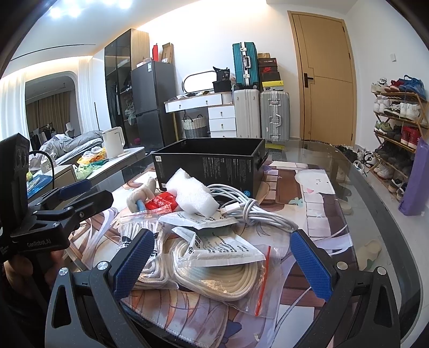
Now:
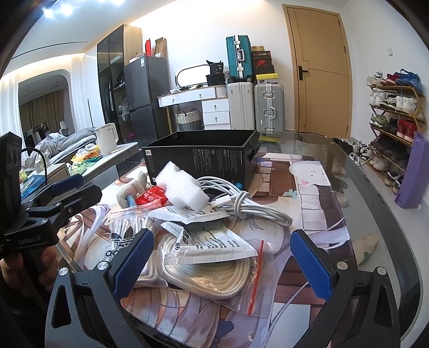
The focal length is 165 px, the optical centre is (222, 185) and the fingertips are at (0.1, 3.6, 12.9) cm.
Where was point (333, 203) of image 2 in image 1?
[337, 210]
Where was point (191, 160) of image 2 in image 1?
[201, 168]
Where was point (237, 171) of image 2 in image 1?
[246, 179]
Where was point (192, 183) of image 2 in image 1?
[202, 190]
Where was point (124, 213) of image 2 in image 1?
[134, 217]
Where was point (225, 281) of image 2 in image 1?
[234, 283]
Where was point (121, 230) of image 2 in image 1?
[131, 233]
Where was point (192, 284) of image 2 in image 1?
[202, 286]
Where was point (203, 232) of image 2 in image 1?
[213, 237]
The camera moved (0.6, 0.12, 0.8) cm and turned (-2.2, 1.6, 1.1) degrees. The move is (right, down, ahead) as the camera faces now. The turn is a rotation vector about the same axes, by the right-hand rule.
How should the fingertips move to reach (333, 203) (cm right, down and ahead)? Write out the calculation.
Match in image 1: (337, 210)
Lens distortion: too large to triangulate
Depth ~ 20.5 cm
Right of the camera ~ 16.6 cm
Down from the camera ~ 2.6 cm
Offset = (right, down, depth) - fingertips = (16.6, 2.6, 20.5) - (0.1, 3.6, 12.9) = (16.5, -1.0, 7.6) cm
Between the fingers? no
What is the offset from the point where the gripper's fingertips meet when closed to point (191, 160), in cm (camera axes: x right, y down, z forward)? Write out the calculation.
Match in image 1: (201, 168)
Lens distortion: small
Corrected for the turn = (201, 168) rotated by (2.2, -1.6, -1.1) degrees = (196, 162)
Parallax in x = 196 - 191 = 5 px, too small to triangulate
Depth ~ 23.6 cm
Right of the camera ~ -4.6 cm
Down from the camera ~ -3.6 cm
Offset = (right, down, depth) - fingertips = (-4.6, -3.6, 23.6) - (0.1, 3.6, 12.9) = (-4.7, -7.2, 10.7) cm
Between the fingers? no
